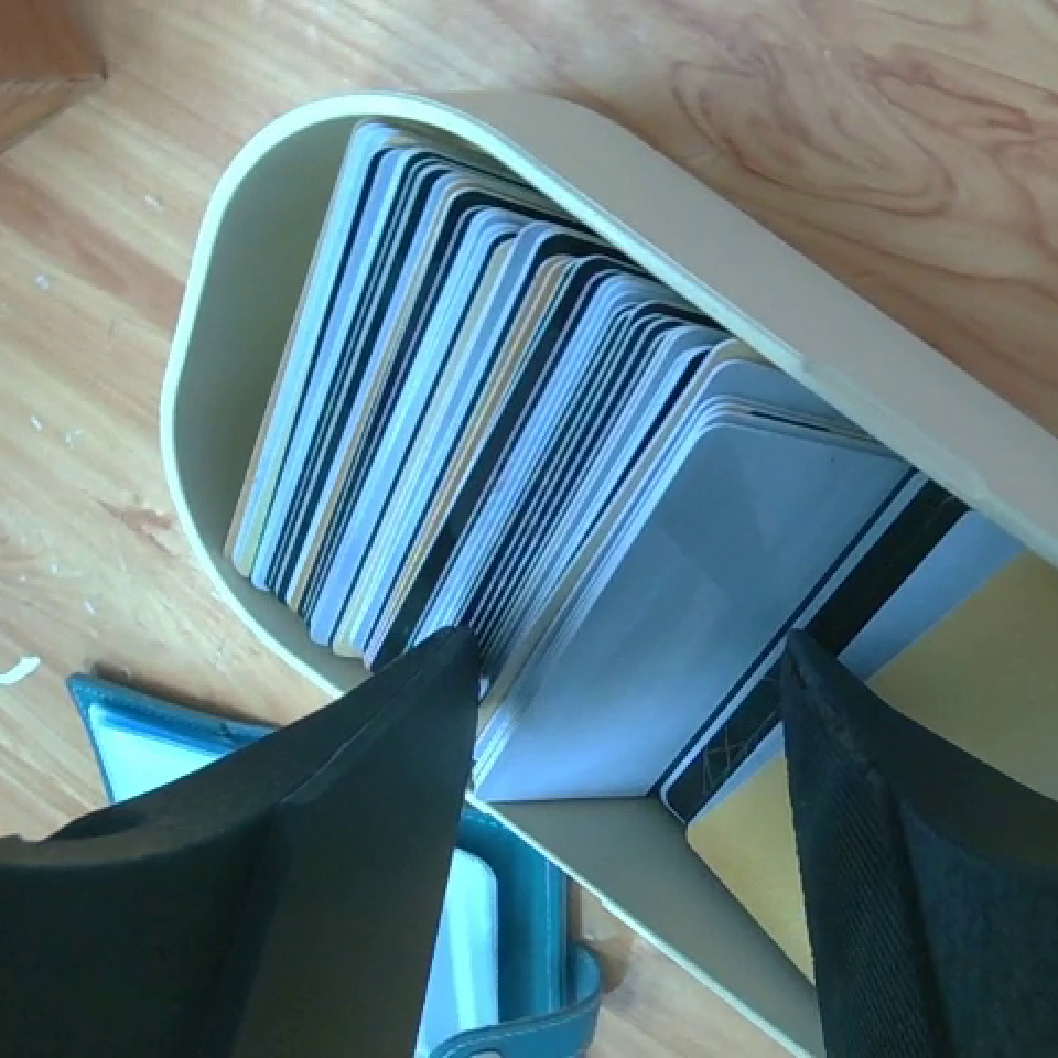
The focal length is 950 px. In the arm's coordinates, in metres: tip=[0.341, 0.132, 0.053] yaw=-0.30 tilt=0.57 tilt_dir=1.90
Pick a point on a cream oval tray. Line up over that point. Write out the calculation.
Cream oval tray: pixel (743, 276)
Spot straight below the gripper: (624, 648)
Error right in the image ~ 0.016 m
Error up in the image ~ 0.058 m
Image right, in the arm's axes = (cos(yaw), sin(yaw)) = (cos(-0.30), sin(-0.30)) = (0.955, -0.296)
Image up, in the arm's axes = (-sin(yaw), cos(yaw)) = (0.296, 0.955)
Move = error right * image right + error up * image up = 0.016 * (0.955, -0.296) + 0.058 * (0.296, 0.955) = (0.032, 0.051) m
Goal = tip + move = (0.341, 0.132) + (0.032, 0.051) = (0.373, 0.183) m
Length of the move = sqrt(0.032**2 + 0.051**2) = 0.060 m
Already lined up (within 0.02 m)? 0.060 >= 0.02, so no
